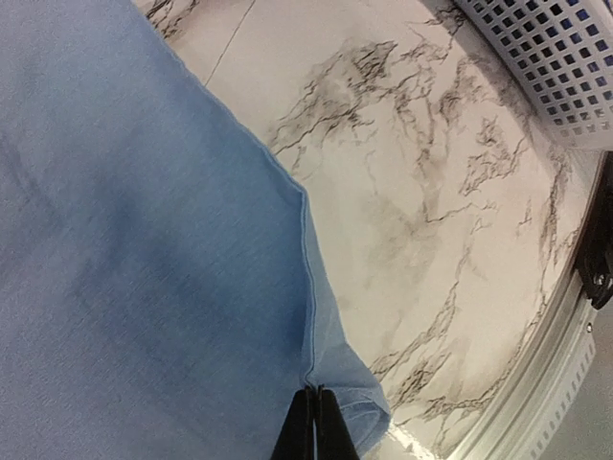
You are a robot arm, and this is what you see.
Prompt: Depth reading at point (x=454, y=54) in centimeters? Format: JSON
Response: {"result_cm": 18.5}

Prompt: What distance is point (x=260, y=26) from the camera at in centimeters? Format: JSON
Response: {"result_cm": 14.5}

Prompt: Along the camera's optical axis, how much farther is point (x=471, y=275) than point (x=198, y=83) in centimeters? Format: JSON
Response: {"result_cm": 4.0}

